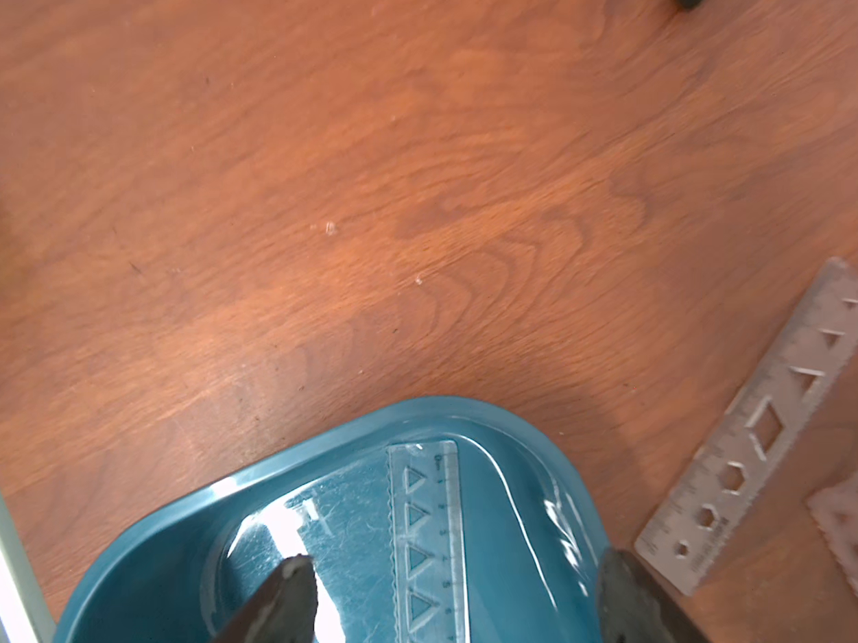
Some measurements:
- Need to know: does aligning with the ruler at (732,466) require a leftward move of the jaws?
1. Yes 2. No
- 2. No
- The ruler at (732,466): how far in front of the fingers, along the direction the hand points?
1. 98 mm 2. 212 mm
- 1. 98 mm
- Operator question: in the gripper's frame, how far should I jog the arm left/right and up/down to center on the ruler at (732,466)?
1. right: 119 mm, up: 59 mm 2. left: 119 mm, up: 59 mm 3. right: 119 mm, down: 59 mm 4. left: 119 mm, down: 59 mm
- 3. right: 119 mm, down: 59 mm
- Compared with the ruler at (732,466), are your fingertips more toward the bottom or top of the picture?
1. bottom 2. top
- 1. bottom
